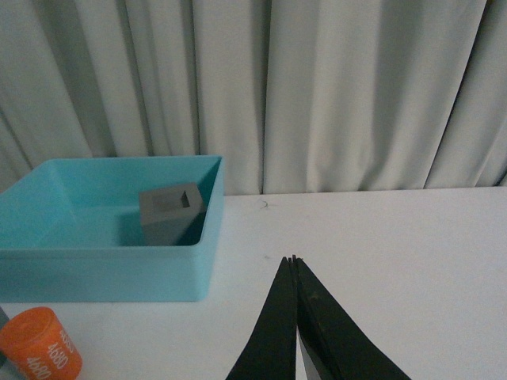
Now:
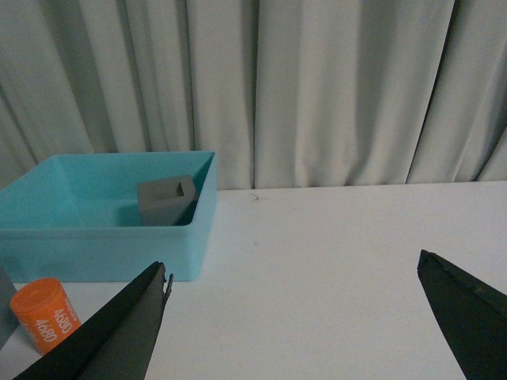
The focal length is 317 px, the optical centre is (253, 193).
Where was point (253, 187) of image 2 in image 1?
[261, 192]
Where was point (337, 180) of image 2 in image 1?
[350, 185]
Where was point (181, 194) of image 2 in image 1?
[187, 205]
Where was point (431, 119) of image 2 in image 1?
[455, 120]
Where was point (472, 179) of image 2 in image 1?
[495, 183]
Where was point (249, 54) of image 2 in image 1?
[260, 50]
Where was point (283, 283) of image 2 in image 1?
hidden
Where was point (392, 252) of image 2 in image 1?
[415, 267]
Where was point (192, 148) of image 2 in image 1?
[197, 151]
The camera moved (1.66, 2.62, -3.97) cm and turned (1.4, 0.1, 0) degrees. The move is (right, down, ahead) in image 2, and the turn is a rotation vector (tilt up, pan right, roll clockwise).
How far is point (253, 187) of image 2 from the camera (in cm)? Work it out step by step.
In image 1: (261, 192)
Lens distortion: small
Without the rotation = (261, 192) rotated by (-1.4, -0.1, 0) degrees = (260, 200)
Shift in y = 200 - 187 = 13 px
Pixels from centre = 200 - 193 = 7 px
Depth = (focal length * move down - pixels from centre * move ahead) / shift = (317 * 2.62 - 7 * (-3.97)) / 13 = (830.54 - (-27.79)) / 13 = 858.33 / 13 = 66.0 cm
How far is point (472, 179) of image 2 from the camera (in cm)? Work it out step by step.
In image 1: (495, 183)
Lens distortion: small
Without the rotation = (495, 183) rotated by (-1.4, -0.1, 0) degrees = (494, 191)
Shift in x = 494 - 472 = 22 px
Pixels from centre = 494 - 253 = 241 px
Depth = (focal length * move right - pixels from centre * move ahead) / shift = (317 * 1.66 - 241 * (-3.97)) / 22 = (526.22 - (-956.77)) / 22 = 1482.99 / 22 = 67.4 cm
